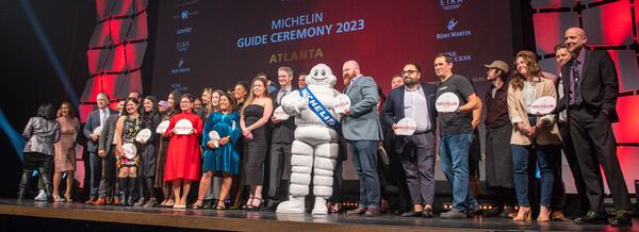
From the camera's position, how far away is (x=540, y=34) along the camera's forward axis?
600cm

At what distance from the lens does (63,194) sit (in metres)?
8.69

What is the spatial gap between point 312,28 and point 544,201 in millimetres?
4185

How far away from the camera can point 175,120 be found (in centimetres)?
580

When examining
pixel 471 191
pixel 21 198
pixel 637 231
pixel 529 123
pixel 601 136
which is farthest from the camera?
pixel 21 198

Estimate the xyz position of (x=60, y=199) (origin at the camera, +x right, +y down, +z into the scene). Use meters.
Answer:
(-3.60, 1.16, 7.40)

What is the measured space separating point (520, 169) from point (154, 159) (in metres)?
4.19

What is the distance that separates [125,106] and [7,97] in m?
4.66

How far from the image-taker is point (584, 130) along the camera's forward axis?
3.74 m

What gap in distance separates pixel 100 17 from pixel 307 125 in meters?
6.79

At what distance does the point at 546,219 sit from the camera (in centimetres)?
412

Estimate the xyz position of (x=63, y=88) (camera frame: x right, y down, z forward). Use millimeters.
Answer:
(-4876, -517, 10141)

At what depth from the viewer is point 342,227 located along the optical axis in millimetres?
3289

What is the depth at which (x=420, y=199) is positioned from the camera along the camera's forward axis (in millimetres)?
4812

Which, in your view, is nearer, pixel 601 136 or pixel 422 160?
pixel 601 136

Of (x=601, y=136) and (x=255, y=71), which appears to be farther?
(x=255, y=71)

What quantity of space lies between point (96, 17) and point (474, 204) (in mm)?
8065

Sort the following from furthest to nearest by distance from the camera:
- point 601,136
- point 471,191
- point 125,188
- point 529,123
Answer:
point 125,188
point 471,191
point 529,123
point 601,136

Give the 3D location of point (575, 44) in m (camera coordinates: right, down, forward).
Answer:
(1.83, -0.51, 3.81)

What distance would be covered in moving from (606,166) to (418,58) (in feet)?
10.6

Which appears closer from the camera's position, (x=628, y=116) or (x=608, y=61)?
(x=608, y=61)

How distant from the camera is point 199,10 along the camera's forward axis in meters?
8.60

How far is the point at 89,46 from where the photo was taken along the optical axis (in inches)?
396
